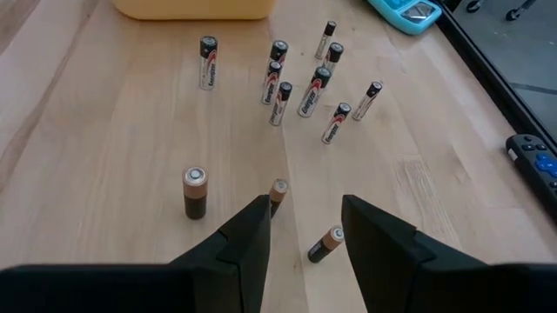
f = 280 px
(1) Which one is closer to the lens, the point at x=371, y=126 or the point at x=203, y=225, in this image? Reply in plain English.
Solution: The point at x=203, y=225, it seems.
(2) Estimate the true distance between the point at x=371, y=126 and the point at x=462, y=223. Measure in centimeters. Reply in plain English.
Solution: About 11.7 cm apart.
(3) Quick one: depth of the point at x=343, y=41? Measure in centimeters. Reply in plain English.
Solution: Maybe 37.0 cm.
